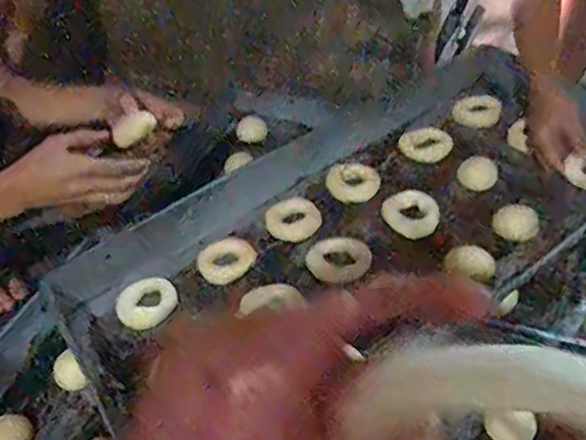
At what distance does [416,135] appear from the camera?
957 mm

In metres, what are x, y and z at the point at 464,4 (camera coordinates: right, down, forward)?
(0.491, -0.616, 1.740)

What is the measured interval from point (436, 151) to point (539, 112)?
180 millimetres

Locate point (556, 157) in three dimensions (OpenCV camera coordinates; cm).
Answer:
(40.2, -9.5, 92.7)

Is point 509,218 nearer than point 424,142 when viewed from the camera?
Yes

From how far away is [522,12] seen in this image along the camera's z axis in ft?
3.190

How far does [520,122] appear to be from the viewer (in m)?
0.972

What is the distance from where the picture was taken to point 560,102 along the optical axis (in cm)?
95.7

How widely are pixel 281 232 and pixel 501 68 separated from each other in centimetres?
45.3

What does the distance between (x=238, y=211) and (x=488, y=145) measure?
1.388 ft

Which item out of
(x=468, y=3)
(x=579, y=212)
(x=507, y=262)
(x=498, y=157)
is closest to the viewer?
(x=507, y=262)

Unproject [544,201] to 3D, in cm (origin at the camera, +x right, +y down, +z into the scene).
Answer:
(38.0, -2.7, 92.0)

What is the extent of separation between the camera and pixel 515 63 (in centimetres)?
97.9

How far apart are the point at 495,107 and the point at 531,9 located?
0.161 meters

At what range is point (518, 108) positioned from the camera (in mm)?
976

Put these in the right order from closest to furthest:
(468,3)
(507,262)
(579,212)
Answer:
1. (507,262)
2. (579,212)
3. (468,3)

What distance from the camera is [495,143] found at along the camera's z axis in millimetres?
981

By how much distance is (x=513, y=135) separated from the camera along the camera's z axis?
971 mm

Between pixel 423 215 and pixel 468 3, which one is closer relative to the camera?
pixel 423 215

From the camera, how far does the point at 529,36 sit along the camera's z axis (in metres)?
0.973

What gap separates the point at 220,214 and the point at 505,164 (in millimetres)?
462

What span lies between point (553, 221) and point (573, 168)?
83 mm

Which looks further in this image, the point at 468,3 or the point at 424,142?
the point at 468,3
